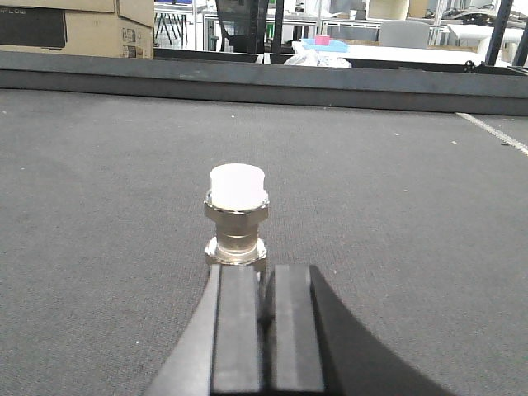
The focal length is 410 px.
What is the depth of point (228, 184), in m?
0.271
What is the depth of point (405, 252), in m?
0.379
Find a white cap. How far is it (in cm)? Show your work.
Pixel: (237, 183)
Endpoints: (210, 187), (263, 187)
Apparent span = 263 - 210 = 53 px
Real span ≈ 3.6 cm
Distance = focal length · real span / apparent span = 410 · 3.6 / 53 = 27.8 cm
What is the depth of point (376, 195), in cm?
49.3
